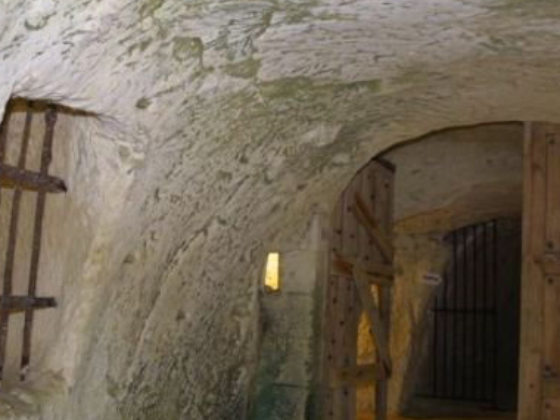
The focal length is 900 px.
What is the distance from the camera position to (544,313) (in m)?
5.26

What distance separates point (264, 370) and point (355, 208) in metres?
1.24

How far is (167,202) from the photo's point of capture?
3792 millimetres

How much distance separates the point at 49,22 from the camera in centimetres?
244

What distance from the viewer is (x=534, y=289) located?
17.3 ft

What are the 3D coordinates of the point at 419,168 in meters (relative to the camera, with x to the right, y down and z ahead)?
(1.11, -0.33, 7.21)

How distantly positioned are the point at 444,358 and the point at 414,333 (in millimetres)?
1427

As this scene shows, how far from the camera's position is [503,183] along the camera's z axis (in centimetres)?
768

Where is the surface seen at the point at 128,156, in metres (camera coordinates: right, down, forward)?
(-0.57, -0.20, 3.35)

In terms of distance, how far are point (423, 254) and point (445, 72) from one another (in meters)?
6.11

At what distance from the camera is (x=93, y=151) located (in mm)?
3389

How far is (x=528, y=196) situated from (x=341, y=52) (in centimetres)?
222

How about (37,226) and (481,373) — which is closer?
(37,226)

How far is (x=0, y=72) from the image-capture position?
7.88ft

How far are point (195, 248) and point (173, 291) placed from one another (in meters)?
0.24

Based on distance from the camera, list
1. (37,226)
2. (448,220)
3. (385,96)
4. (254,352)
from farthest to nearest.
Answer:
(448,220) → (254,352) → (385,96) → (37,226)

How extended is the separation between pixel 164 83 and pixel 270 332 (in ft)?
8.33

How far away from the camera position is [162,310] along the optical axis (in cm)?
414

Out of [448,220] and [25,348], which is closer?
[25,348]

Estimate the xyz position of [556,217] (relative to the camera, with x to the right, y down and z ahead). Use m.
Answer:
(1.62, 0.05, 5.32)

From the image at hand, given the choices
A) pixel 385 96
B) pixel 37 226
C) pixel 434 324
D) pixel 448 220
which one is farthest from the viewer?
pixel 434 324

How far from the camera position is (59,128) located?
3.59 m
